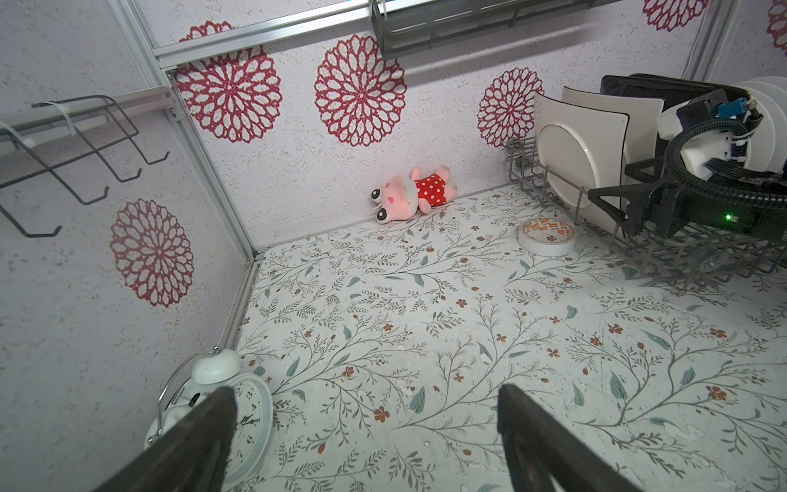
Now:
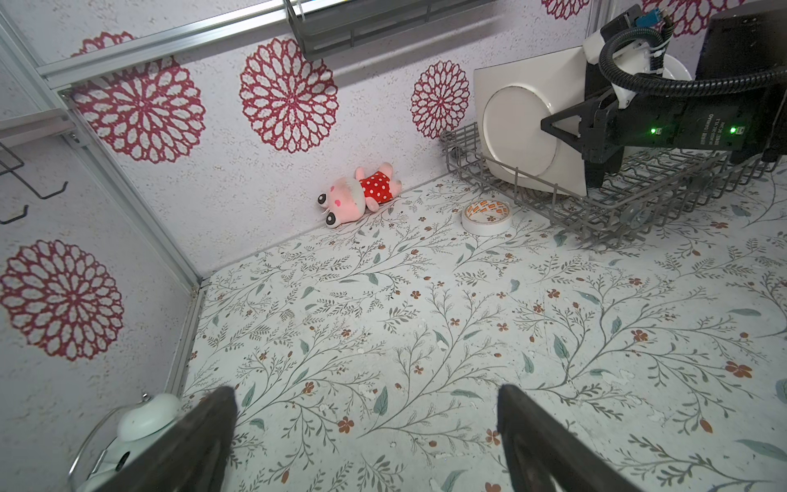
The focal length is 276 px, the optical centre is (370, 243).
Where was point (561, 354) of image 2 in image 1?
[618, 393]
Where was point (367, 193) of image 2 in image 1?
[420, 194]
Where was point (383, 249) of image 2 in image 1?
[432, 252]
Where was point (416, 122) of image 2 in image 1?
[481, 128]
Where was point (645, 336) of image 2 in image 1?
[724, 395]
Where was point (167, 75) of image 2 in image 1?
[254, 63]
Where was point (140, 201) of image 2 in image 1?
[216, 174]
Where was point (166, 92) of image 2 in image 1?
[251, 78]
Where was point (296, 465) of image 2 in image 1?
[332, 441]
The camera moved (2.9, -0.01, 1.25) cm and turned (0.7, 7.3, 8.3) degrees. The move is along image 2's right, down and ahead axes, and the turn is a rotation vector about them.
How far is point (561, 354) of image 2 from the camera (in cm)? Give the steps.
In image 1: (618, 393)
Lens distortion: small, but non-square pixels can throw off triangulation
Depth ≈ 33.2 cm
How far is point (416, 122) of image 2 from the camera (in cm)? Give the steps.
In image 1: (481, 128)
Lens distortion: small
Corrected for the turn = (481, 128) rotated by (-0.7, -7.3, -8.3) degrees = (425, 124)
Disparity in x = 425 - 416 = 9 px, too small to triangulate
Depth ≈ 72.0 cm
